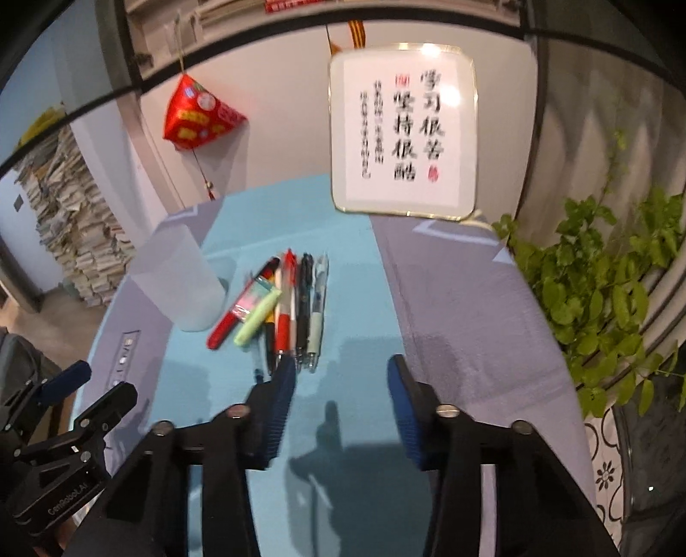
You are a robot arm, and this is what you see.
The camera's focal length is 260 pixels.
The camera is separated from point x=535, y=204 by 68.4 centimetres.
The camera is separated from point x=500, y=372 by 18.4 centimetres.
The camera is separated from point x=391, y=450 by 16.3 centimetres.
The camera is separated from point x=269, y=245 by 33.6 centimetres.
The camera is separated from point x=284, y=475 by 15.9 centimetres.
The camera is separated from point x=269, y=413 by 7.8 centimetres.
